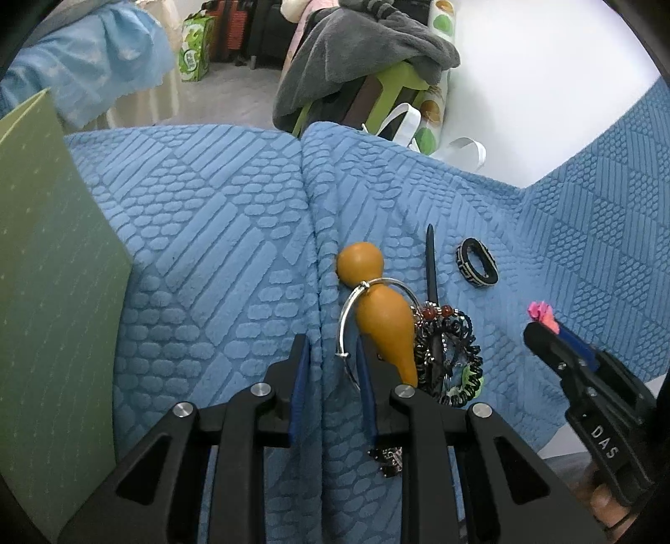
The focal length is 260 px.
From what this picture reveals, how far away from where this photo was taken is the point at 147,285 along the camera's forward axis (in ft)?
0.373

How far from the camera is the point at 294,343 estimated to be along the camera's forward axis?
111mm

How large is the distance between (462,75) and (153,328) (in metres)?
0.903

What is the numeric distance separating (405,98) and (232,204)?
2.097 feet

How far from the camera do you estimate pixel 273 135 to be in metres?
0.190

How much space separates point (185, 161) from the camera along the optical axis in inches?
6.12

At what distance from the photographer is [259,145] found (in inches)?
7.13

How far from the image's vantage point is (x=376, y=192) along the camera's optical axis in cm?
19.6

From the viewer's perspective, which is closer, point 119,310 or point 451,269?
point 119,310

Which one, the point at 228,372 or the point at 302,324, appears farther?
the point at 302,324

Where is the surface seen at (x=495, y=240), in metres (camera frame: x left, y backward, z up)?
(-0.184, -0.246, 0.040)

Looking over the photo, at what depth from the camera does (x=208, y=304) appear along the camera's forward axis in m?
0.122

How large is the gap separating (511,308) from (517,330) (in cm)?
2.3

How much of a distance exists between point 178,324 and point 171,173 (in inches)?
4.34

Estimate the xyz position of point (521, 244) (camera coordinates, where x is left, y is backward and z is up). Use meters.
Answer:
(-0.256, -0.278, 0.043)

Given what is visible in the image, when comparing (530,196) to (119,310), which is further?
(530,196)

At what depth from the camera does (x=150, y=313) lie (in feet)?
0.357

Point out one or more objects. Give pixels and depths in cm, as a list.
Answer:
- blue quilt [209,250]: 13.5 cm
- orange gourd [384,329]: 11.7 cm
